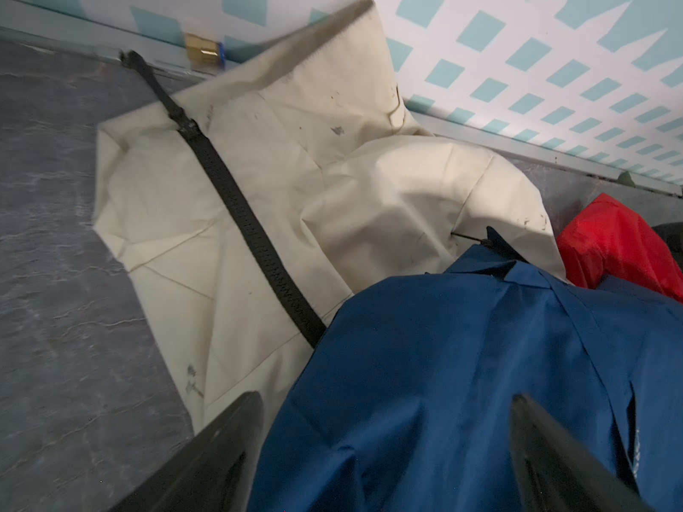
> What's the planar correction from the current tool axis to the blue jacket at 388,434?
The alignment correction needed for the blue jacket at 388,434 in the gripper's own frame is 0.1 cm right and 3.0 cm down.
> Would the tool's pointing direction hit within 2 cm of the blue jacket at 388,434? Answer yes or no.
no
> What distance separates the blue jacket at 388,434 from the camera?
The camera sees the blue jacket at 388,434 at a depth of 11.9 cm.
